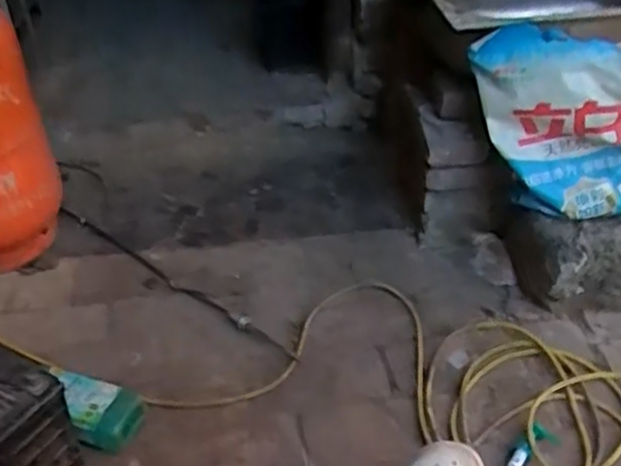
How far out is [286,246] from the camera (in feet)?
4.794

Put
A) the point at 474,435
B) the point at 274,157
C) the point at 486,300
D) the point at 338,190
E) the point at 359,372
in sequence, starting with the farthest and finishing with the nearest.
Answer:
1. the point at 274,157
2. the point at 338,190
3. the point at 486,300
4. the point at 359,372
5. the point at 474,435

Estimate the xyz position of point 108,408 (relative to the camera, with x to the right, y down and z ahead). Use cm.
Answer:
(-31.7, 27.7, 108.7)

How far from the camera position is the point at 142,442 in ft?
3.627

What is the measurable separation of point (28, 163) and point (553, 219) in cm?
96.6

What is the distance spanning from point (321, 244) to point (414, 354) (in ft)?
1.118

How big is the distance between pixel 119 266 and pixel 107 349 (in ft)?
0.718

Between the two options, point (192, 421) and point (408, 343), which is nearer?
point (192, 421)

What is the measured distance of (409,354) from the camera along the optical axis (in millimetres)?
1240

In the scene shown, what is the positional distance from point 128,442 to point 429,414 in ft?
1.589

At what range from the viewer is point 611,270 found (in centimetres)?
121.3

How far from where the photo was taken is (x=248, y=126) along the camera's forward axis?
5.827 ft

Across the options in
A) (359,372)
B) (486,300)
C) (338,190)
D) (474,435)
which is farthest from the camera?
(338,190)

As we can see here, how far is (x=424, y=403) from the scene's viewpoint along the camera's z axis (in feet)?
3.792

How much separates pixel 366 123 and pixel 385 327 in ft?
1.949

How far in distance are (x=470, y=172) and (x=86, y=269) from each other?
80.2 centimetres

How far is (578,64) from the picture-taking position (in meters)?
1.114

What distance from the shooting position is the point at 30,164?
1.330 meters

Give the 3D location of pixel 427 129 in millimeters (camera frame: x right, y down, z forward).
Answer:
(215, -190, 1311)

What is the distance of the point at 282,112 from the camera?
1.735m

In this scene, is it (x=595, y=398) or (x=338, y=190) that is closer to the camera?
(x=595, y=398)

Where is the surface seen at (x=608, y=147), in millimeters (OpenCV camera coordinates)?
(489, -140, 1179)

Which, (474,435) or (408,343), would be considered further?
(408,343)
